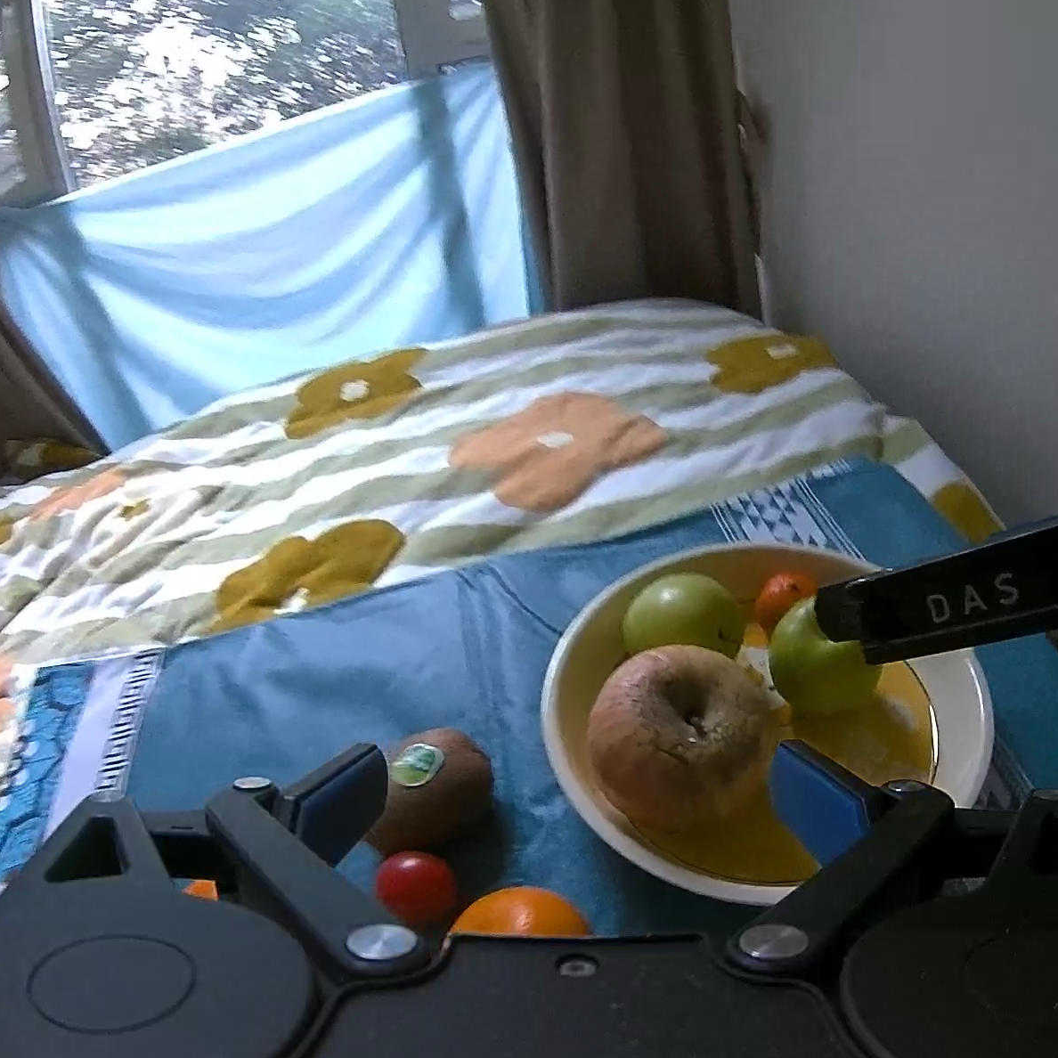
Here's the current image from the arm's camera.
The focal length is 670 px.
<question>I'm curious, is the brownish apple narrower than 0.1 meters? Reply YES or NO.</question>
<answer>YES</answer>
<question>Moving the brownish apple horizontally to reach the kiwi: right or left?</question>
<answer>left</answer>
